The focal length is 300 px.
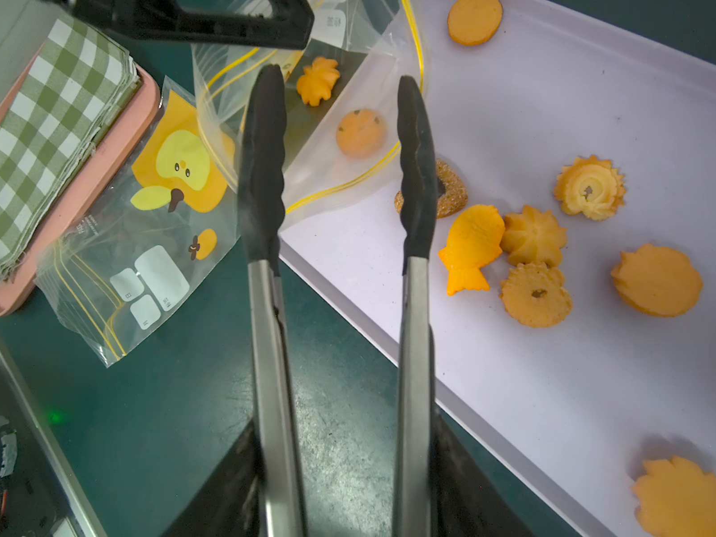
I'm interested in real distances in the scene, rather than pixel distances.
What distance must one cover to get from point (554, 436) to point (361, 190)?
210 millimetres

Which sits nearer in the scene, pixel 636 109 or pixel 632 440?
pixel 632 440

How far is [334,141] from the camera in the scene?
0.266 metres

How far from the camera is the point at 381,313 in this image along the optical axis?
0.775ft

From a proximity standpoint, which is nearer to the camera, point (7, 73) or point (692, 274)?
point (692, 274)

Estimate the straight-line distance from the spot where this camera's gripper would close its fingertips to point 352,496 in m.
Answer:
0.165

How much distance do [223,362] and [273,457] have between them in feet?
0.711

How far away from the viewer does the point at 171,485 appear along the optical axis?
0.254 m

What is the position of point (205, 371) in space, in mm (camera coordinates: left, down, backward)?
(136, 85, -263)

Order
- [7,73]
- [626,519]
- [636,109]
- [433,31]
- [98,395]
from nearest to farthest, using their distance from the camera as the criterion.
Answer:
[626,519], [636,109], [433,31], [98,395], [7,73]

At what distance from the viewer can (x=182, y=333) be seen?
0.273 m

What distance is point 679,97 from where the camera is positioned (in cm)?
21.6

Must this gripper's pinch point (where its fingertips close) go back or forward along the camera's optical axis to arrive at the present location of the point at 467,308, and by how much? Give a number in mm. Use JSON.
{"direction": "forward", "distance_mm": 128}

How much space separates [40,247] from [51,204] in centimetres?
4.6

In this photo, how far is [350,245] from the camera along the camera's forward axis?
250 mm

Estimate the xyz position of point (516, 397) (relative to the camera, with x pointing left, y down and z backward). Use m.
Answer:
(-0.105, 0.080, -0.209)

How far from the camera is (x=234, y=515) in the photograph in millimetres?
63

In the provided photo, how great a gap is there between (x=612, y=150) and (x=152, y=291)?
0.391 m

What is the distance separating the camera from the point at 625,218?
212 millimetres

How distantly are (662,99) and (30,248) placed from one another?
0.597 metres

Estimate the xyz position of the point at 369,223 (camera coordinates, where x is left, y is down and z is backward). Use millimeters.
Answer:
(-9, -35, -249)

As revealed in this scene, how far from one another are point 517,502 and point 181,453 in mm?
261

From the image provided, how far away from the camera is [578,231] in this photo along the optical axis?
217 millimetres

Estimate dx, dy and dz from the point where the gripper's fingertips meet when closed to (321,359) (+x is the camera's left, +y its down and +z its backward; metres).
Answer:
(0.025, 0.019, -0.146)

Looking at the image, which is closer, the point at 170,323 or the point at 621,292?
the point at 621,292

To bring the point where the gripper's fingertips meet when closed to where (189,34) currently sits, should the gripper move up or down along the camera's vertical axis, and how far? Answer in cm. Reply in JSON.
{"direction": "up", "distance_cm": 12.7}

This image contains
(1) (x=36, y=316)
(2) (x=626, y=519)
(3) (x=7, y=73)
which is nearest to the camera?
(2) (x=626, y=519)
